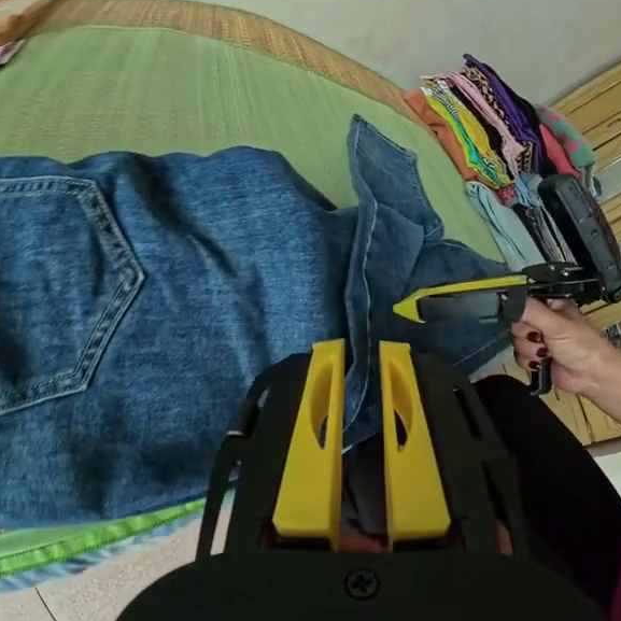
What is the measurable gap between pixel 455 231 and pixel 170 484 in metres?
0.978

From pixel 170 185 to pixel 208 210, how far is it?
0.200ft

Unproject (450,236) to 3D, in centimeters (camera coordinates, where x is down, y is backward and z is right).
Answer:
(-23.9, -85.4, 41.8)

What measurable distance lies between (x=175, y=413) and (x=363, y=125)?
945 mm

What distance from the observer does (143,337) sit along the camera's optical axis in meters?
0.287

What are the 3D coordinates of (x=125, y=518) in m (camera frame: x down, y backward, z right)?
(0.174, -0.206, -0.177)

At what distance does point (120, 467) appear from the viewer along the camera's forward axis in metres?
0.223

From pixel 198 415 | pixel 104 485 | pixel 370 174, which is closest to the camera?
pixel 104 485

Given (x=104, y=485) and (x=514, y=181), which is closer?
(x=104, y=485)

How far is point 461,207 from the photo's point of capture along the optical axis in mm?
1026

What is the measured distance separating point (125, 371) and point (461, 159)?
4.908 ft

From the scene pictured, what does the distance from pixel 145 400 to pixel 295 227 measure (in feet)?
0.801

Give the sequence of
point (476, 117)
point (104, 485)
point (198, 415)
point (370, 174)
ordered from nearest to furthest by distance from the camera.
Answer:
point (104, 485), point (198, 415), point (370, 174), point (476, 117)

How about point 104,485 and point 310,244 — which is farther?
point 310,244

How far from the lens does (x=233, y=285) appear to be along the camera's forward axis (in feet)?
1.130

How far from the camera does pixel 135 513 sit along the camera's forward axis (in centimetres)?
21.4

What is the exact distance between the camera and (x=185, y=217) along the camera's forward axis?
1.123ft

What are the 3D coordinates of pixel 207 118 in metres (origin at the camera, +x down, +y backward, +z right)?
(-0.374, -0.524, -0.211)

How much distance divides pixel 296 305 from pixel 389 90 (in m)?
1.431

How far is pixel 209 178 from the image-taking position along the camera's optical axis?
0.348 meters

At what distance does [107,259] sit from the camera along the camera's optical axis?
0.277m

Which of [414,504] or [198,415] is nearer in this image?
[414,504]

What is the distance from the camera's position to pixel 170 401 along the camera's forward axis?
0.276 metres
